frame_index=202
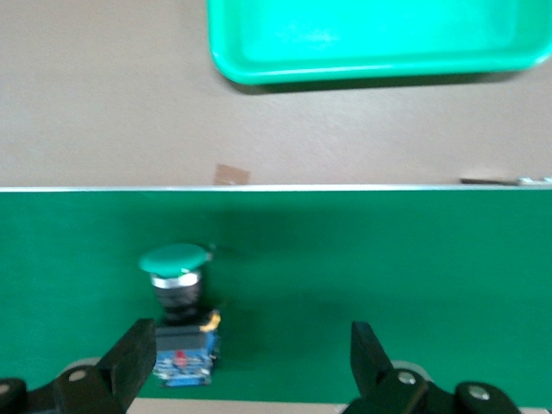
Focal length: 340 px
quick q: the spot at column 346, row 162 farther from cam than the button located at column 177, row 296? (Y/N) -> Y
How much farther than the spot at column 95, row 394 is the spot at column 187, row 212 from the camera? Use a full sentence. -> The depth gap between the spot at column 95, row 394 and the farther spot at column 187, row 212 is 11.9 centimetres.
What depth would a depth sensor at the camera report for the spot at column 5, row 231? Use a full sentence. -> The distance from the camera to the spot at column 5, row 231 comes out to 22.4 centimetres.
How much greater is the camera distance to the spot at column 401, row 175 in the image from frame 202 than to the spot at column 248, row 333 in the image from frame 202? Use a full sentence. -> The offset in depth of the spot at column 401, row 175 in the image from frame 202 relative to the spot at column 248, row 333 in the image from frame 202 is 5.1 centimetres.
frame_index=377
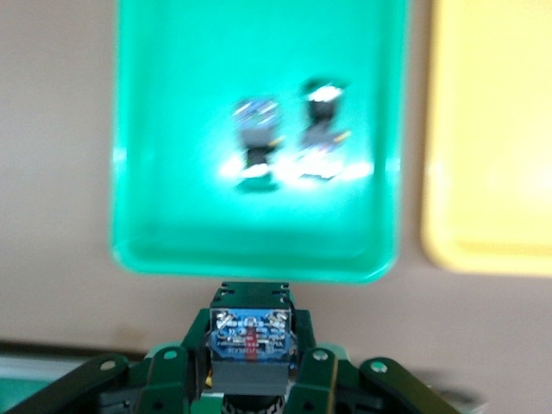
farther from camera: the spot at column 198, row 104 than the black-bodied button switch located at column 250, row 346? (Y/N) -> Y
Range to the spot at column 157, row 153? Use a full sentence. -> The estimated depth of the spot at column 157, row 153 from the camera is 31.7 centimetres.
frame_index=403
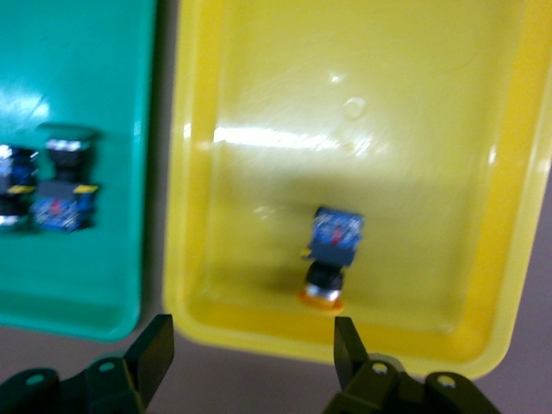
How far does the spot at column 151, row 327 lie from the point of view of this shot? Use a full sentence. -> The distance from the camera to the spot at column 151, row 327 comes out to 13.8 centimetres.
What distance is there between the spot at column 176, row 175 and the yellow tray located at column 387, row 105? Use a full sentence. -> The direct distance between the spot at column 176, row 175 and the yellow tray located at column 387, row 105 works out to 17.0 centimetres.
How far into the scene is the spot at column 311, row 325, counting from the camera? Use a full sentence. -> The camera is separated from the spot at column 311, row 325 by 27.7 centimetres.
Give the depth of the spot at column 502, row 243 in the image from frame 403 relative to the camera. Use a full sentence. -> The distance from the camera to the spot at column 502, row 243 in the image from frame 403 is 24.4 centimetres.
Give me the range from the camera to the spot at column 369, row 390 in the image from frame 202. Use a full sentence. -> Along the camera's viewing axis, the spot at column 369, row 390 in the image from frame 202 is 11.5 centimetres out.
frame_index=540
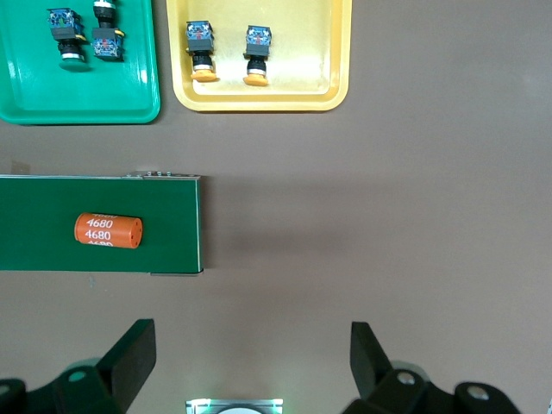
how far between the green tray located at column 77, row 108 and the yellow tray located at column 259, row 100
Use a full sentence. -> The distance separating the green tray located at column 77, row 108 and the yellow tray located at column 259, row 100 is roughly 29.0 centimetres.
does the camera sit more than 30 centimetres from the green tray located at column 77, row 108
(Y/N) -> Y
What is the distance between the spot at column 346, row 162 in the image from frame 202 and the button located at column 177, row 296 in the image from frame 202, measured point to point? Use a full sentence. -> Taking depth into account, the spot at column 346, row 162 in the image from frame 202 and the button located at column 177, row 296 in the image from frame 202 are 16.6 centimetres apart.
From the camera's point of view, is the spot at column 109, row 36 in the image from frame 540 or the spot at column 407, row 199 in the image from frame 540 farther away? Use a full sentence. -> Of the spot at column 407, row 199 in the image from frame 540 and the spot at column 109, row 36 in the image from frame 540, the one sitting further away is the spot at column 407, row 199 in the image from frame 540.
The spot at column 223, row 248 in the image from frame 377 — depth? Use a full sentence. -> The spot at column 223, row 248 in the image from frame 377 sits 31.7 centimetres from the camera.
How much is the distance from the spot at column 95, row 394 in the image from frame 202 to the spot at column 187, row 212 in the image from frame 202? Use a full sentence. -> The spot at column 187, row 212 in the image from frame 202 lies at a distance from the spot at column 95, row 394 in the image from frame 202 of about 13.0 centimetres.
